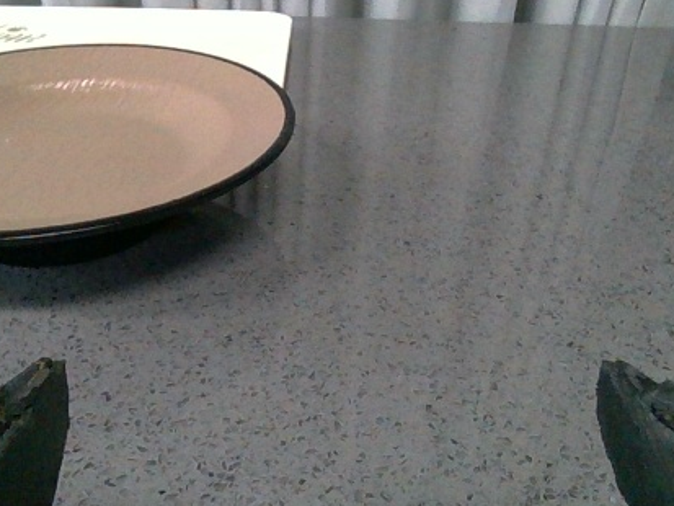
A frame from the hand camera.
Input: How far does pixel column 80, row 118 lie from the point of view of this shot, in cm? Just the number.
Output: 35.1
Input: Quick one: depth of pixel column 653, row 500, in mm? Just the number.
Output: 93
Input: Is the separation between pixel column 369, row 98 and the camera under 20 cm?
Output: No
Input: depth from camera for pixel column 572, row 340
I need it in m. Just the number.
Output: 0.251
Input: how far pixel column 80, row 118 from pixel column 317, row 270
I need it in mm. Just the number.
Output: 174
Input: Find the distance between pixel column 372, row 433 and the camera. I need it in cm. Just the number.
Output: 20.4
